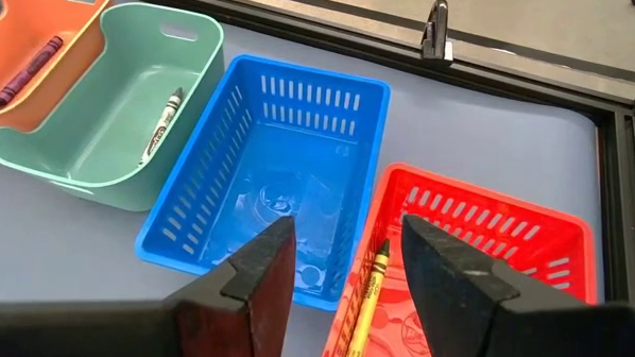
which one closer to camera, point (410, 261) or point (288, 153)?
From the camera's viewpoint, the closer of point (410, 261) and point (288, 153) is point (410, 261).
Point (239, 86) is how far from point (74, 182)? [centimetres] Roughly is fine.
The distance from point (74, 182) to point (239, 86) is 12 cm.
Please compute the straight-line distance between point (410, 261) and point (522, 10). [centimetres] Roughly is fine.
The distance of point (410, 261) from point (522, 10) is about 213 cm.
Find the real distance, not the image one, between point (235, 184) and point (93, 22). [centimetres] Roughly is fine.
A string stretched from point (235, 184) to point (93, 22) would measure 16 cm.
